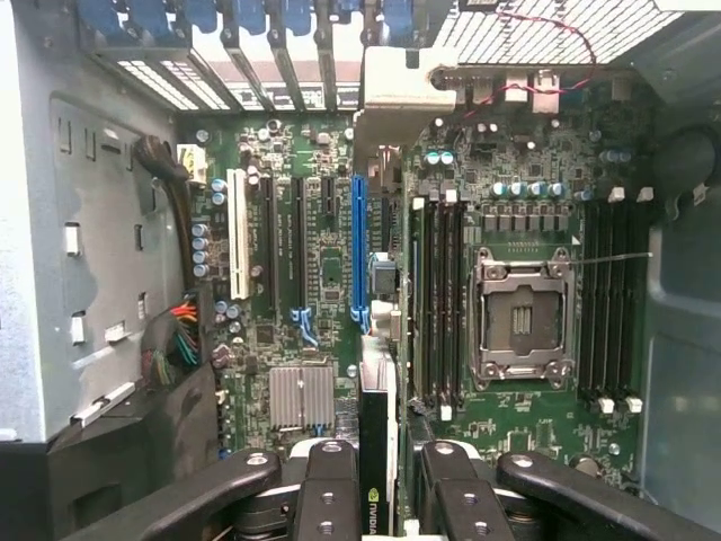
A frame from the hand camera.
the gpu at (x=376, y=451) compared to pixel (x=683, y=99), nearer: gpu at (x=376, y=451)
pixel (x=19, y=116) depth from viewpoint (metres): 0.158
pixel (x=697, y=149) depth (from camera) (metres): 0.266
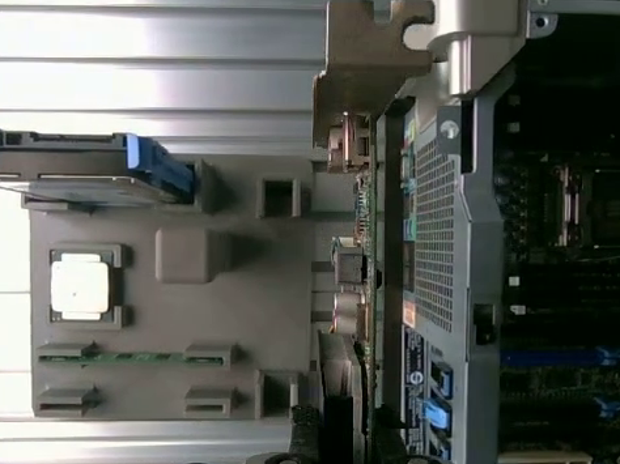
pixel (x=139, y=174) compared to pixel (x=410, y=277), nearer: pixel (x=139, y=174)
pixel (x=8, y=445) depth from viewpoint (metres): 0.409
pixel (x=16, y=294) depth (from camera) (metres): 0.412
